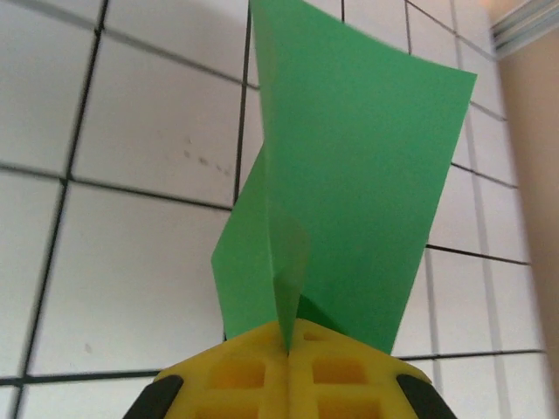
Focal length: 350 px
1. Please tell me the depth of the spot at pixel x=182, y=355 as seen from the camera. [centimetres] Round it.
roughly 20 cm
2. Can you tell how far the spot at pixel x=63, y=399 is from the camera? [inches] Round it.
roughly 6 in
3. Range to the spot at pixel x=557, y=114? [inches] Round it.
roughly 19 in
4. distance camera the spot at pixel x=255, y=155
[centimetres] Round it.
roughly 25 cm
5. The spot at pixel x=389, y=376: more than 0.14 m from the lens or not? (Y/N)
N
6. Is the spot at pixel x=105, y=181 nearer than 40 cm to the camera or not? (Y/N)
Y
